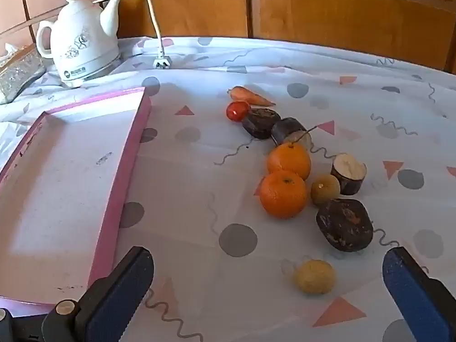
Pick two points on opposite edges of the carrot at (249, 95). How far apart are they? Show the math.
Actual size ~ 6.5 cm
Edge pixels: (229, 90), (274, 103)
Size in pixels = sqrt((274 - 229)**2 + (103 - 90)**2) = 47 px
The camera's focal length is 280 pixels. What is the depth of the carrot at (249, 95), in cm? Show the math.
Distance from the camera = focal length * actual size / size in pixels = 280 * 6.5 / 47 = 38.7 cm
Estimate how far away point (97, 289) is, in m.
0.07
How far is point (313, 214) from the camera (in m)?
0.24
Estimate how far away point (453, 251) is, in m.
0.20
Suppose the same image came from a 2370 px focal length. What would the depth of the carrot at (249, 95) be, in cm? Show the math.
Distance from the camera = focal length * actual size / size in pixels = 2370 * 6.5 / 47 = 327.8 cm
